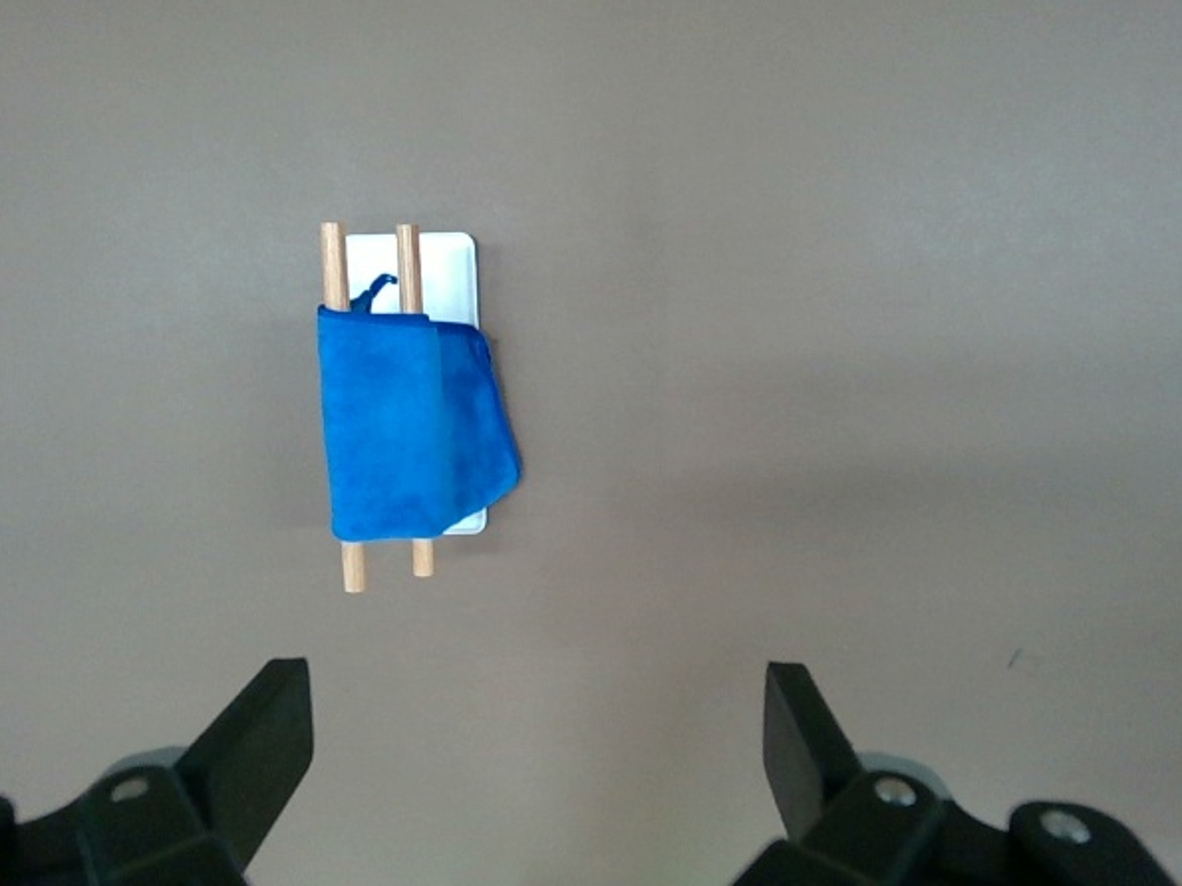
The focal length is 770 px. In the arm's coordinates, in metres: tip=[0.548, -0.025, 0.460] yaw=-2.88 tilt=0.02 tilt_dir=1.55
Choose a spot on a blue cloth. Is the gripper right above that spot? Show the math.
Blue cloth: at (418, 440)
Where the gripper would land: (577, 434)
Error right in the picture ≈ -0.104 m
Error up in the picture ≈ 0.013 m
Picture right, in the arm's axes = (cos(yaw), sin(yaw)) = (cos(-2.88), sin(-2.88)) = (-0.966, -0.259)
Picture up, in the arm's axes = (-sin(yaw), cos(yaw)) = (0.259, -0.966)
Move = error right × picture right + error up × picture up = -0.104 × (-0.966, -0.259) + 0.013 × (0.259, -0.966) = (0.104, 0.014) m
New position = tip + move = (0.548, -0.025) + (0.104, 0.014) = (0.652, -0.011) m
Distance to move = √(0.104² + 0.014²) = 0.105 m
Lined up (within 0.02 m)? 0.105 ≥ 0.02, so no
